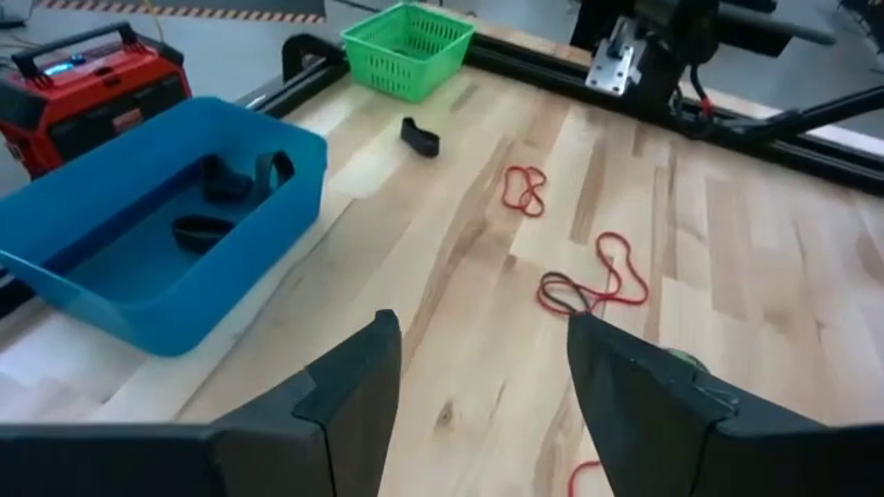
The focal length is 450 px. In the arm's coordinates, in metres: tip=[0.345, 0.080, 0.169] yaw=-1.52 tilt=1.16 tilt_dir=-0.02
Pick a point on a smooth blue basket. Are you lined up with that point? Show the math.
Smooth blue basket: pixel (90, 249)
Where the gripper would land, going straight down: below the image
Gap right in the image: about -0.239 m
Gap up in the image: about 0.159 m
Image right, in the arm's axes = (cos(yaw), sin(yaw)) = (cos(-1.52), sin(-1.52)) = (0.051, -0.999)
Image up, in the arm's axes = (-sin(yaw), cos(yaw)) = (0.999, 0.051)
Move = gap right * image right + gap up * image up = -0.239 * (0.051, -0.999) + 0.159 * (0.999, 0.051) = (0.147, 0.247) m
Goal = tip + move = (0.345, 0.080) + (0.147, 0.247) = (0.492, 0.327) m
Distance to move = sqrt(0.147^2 + 0.247^2) = 0.287 m
Lined up (within 0.02 m)? 0.287 >= 0.02, so no
